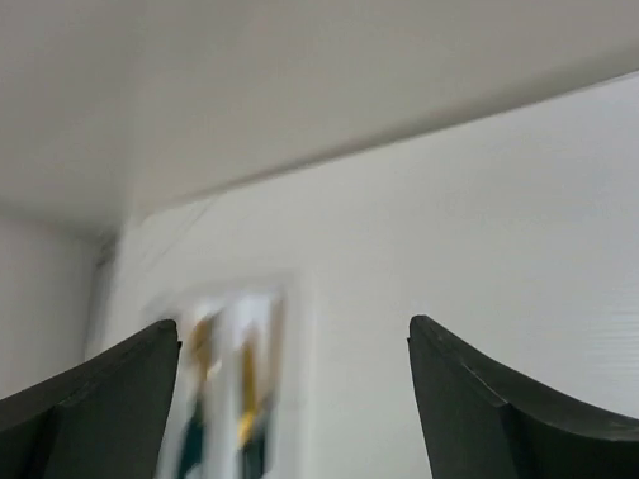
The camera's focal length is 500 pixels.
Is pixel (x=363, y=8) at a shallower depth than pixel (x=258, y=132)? Yes
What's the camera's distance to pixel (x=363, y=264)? 522 millimeters
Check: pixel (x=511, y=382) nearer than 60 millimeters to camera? No
